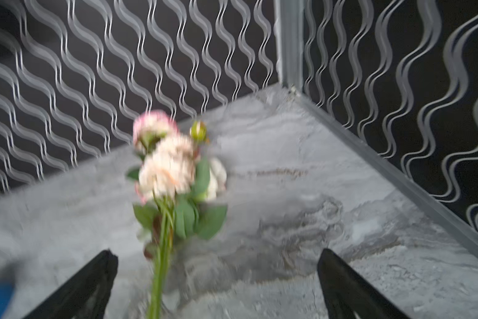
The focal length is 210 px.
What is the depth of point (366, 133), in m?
0.333
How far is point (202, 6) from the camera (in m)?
0.401
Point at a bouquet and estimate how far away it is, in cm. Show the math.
Pixel: (180, 180)
Opposite edges: (140, 223), (225, 213)
Span in the image = √((225 − 140)² + (223 − 213)²) = 86 px
Real span ≈ 11.0 cm
Distance from the camera = focal length × real span ÷ span in the image = 210 × 11.0 ÷ 86 = 26.9 cm
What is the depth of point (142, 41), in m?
0.411
